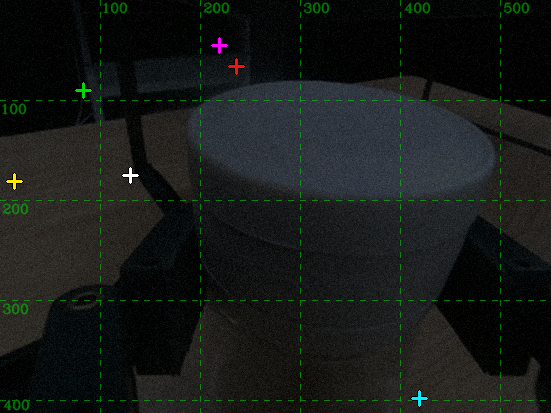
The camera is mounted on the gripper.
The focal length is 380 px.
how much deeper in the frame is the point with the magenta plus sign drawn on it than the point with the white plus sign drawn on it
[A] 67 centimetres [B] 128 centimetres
B
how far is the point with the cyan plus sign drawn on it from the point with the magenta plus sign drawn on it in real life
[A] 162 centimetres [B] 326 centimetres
A
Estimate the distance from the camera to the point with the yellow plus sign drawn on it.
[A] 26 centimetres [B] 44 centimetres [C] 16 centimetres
A
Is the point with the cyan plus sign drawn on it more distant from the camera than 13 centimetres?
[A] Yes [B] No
A
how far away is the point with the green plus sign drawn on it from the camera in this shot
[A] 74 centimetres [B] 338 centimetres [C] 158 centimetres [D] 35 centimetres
C
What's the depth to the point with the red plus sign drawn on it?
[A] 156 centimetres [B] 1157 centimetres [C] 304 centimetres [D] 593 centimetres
A
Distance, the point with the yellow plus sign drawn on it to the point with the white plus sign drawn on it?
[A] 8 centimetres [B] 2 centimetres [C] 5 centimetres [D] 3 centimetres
A
